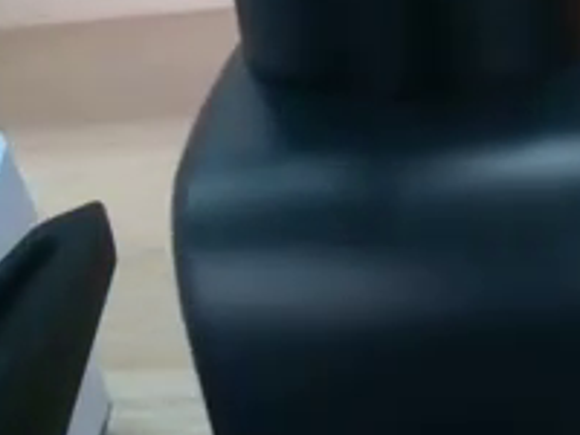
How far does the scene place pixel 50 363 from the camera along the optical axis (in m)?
0.103

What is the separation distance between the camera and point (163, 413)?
211 mm

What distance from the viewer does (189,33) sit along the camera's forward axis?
437 millimetres

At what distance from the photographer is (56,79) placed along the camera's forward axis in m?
0.416

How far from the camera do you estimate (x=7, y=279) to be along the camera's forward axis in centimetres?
10.5

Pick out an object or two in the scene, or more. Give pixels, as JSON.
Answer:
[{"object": "bottle", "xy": [427, 329]}]

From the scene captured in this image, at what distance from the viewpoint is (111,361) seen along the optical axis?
0.231 metres

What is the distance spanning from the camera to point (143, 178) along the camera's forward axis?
319mm
